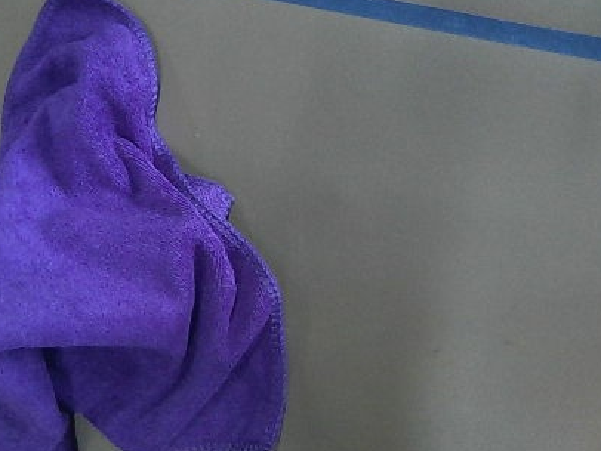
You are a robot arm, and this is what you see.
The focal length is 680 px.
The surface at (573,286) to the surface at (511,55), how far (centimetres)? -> 10.8cm
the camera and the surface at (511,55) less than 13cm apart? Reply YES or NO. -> NO
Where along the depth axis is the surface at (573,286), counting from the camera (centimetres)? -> 30.2cm
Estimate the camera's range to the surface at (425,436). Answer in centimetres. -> 31.8cm
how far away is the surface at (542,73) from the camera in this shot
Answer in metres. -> 0.303m
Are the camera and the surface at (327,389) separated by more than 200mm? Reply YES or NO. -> YES
